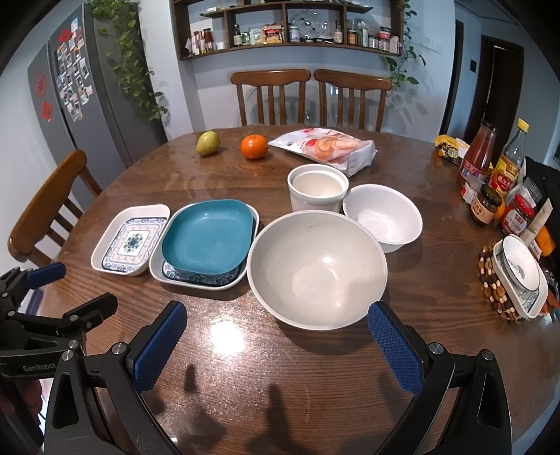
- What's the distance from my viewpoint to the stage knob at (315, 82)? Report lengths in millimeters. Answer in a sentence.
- I'd need a view that shows the stage knob, and this one doesn't.
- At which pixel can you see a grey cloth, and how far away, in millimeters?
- No grey cloth in view, so I can't say.
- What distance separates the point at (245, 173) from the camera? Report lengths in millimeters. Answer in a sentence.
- The point at (245, 173) has a depth from the camera of 419 mm.
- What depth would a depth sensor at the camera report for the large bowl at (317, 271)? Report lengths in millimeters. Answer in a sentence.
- The z-distance from the camera to the large bowl at (317, 271) is 253 mm.
